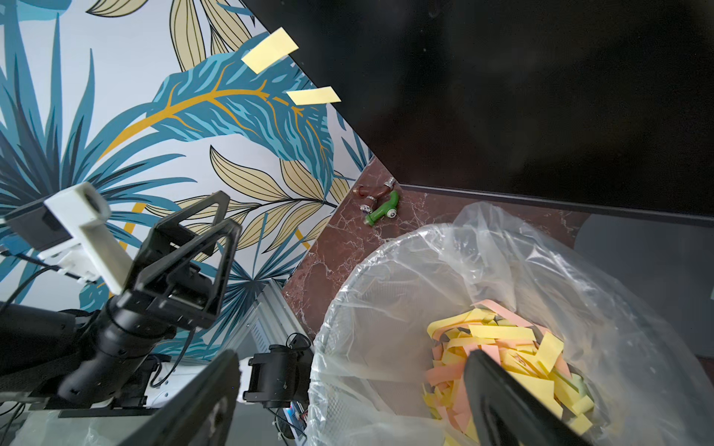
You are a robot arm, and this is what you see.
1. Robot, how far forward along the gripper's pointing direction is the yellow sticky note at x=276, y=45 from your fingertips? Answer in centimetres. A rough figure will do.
20
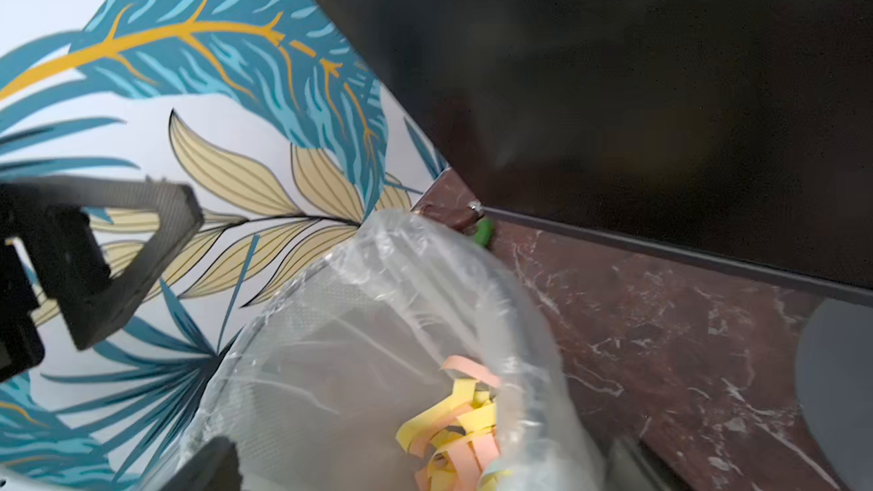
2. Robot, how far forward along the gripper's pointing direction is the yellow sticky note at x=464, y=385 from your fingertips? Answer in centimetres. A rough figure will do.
23
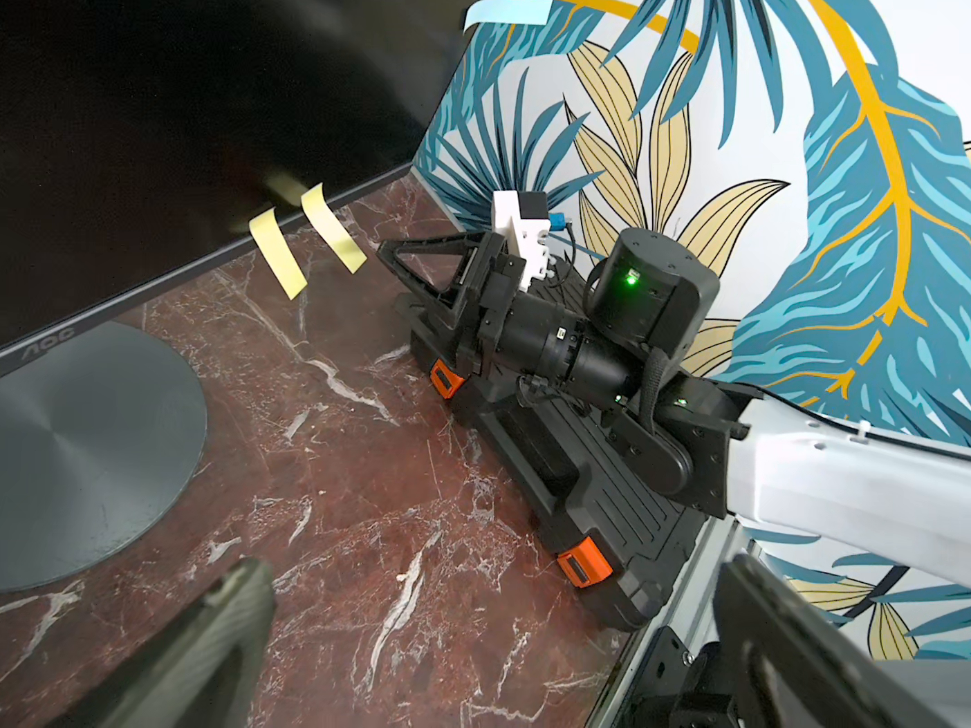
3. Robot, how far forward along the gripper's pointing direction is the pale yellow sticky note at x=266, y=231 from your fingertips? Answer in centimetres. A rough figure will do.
26
